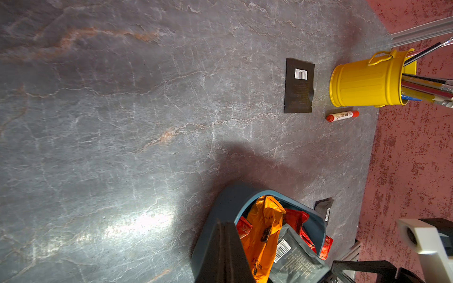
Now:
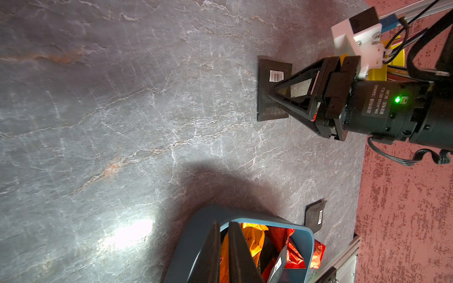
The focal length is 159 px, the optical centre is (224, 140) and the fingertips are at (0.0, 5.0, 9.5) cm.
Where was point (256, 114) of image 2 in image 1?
[282, 107]
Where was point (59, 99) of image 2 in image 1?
[136, 70]
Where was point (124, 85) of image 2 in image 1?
[184, 65]
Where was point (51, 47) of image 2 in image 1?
[136, 27]
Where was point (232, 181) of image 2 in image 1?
[256, 165]
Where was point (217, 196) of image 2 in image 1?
[244, 176]
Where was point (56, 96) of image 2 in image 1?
[135, 67]
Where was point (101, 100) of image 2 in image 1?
[166, 75]
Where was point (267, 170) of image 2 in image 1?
[286, 160]
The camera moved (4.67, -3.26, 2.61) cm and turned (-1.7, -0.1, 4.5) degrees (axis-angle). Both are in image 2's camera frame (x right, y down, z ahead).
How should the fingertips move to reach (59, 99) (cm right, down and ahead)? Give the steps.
In image 1: (136, 70)
Lens distortion: small
Without the rotation = (136, 70) rotated by (1.7, 0.1, -4.5) degrees = (130, 72)
Shift in x = 130 - 59 = 71 px
Pixels from centre = 130 - 224 = -94 px
Depth = (focal length * move right - pixels from centre * move ahead) / shift = (159 * 4.67 - (-94) * 2.61) / 71 = (742.53 - (-245.34)) / 71 = 987.87 / 71 = 13.9 cm
Right of the camera ≈ -14.5 cm
Down from the camera ≈ -3.4 cm
From the fingertips = (right, down, depth) - fingertips = (-14.5, -3.4, 13.9) - (0.0, 5.0, 9.5) = (-14.5, -8.4, 4.4) cm
Between the fingers? no
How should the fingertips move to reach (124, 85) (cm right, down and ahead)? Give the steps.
In image 1: (184, 65)
Lens distortion: small
Without the rotation = (184, 65) rotated by (1.7, 0.1, -4.5) degrees = (178, 63)
Shift in x = 178 - 124 = 54 px
Pixels from centre = 178 - 224 = -46 px
Depth = (focal length * move right - pixels from centre * move ahead) / shift = (159 * 4.67 - (-46) * 2.61) / 54 = (742.53 - (-120.06)) / 54 = 862.59 / 54 = 16.0 cm
Right of the camera ≈ -10.1 cm
Down from the camera ≈ -5.2 cm
From the fingertips = (right, down, depth) - fingertips = (-10.1, -5.2, 16.0) - (0.0, 5.0, 9.5) = (-10.1, -10.2, 6.5) cm
Between the fingers? no
